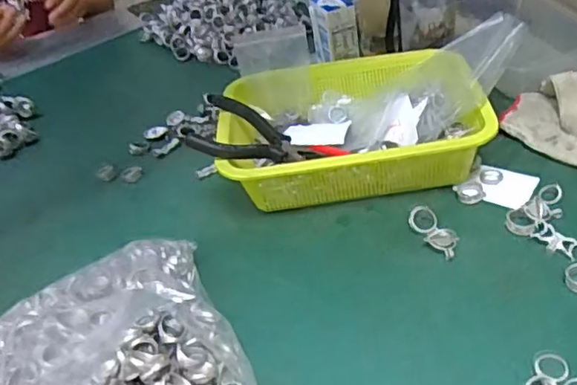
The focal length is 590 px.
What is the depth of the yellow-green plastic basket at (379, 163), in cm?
63.7
